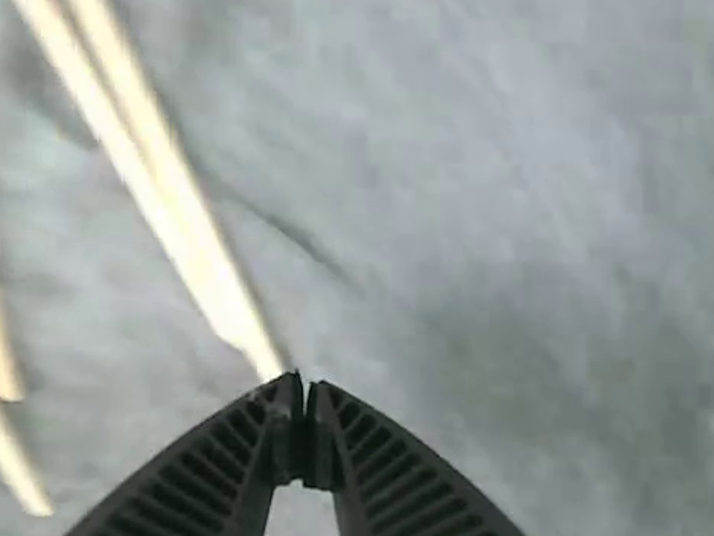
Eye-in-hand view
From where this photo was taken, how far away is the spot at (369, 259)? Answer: The spot at (369, 259) appears at a camera distance of 184 millimeters.
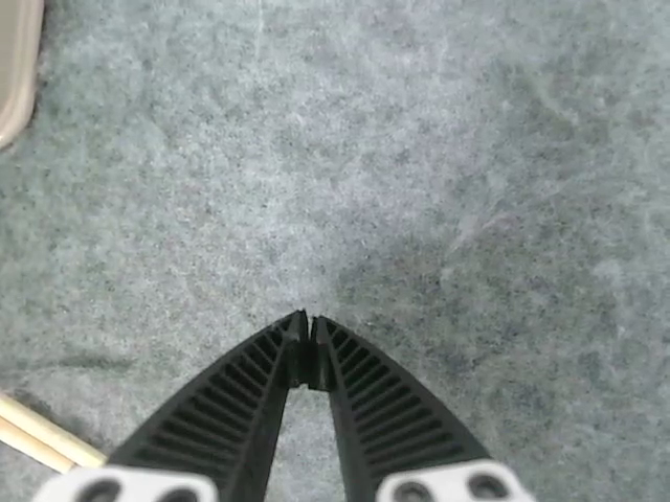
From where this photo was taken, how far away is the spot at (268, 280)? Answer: The spot at (268, 280) appears at a camera distance of 152 millimeters.
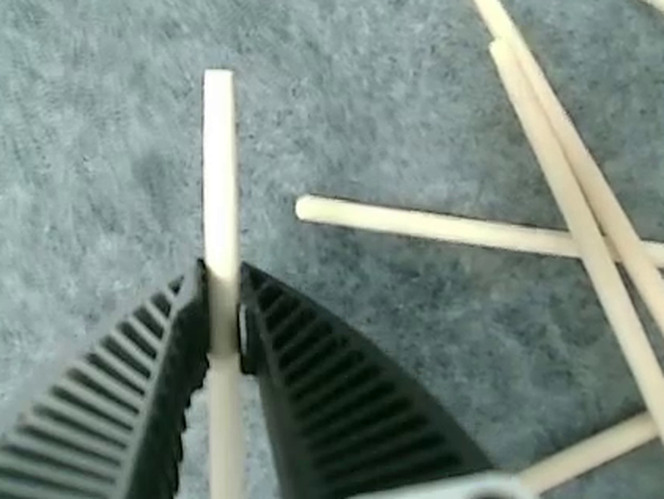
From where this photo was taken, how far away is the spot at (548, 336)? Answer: The spot at (548, 336) appears at a camera distance of 167 millimeters.
